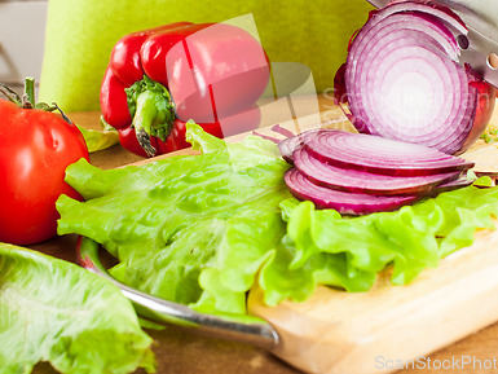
(1) Can I get the width of the red bell pepper at (x=183, y=84)? A rough figure will do.
Solution: 3 in.
(2) Estimate the actual length of the red bell pepper at (x=183, y=84). A rough figure will do.
Solution: 4 in.
(3) Looking at this picture, how long is the sliced red onion ring at (x=378, y=154)? A rough figure will do.
Solution: 3 in.
(4) distance from the sliced red onion ring at (x=378, y=154) to the red bell pepper at (x=183, y=84)? A rough figure will do.
Solution: 7 in.
(5) Please compare the sliced red onion ring at (x=378, y=154) and the red bell pepper at (x=183, y=84) and say which is nearer to the camera.
Solution: The sliced red onion ring.
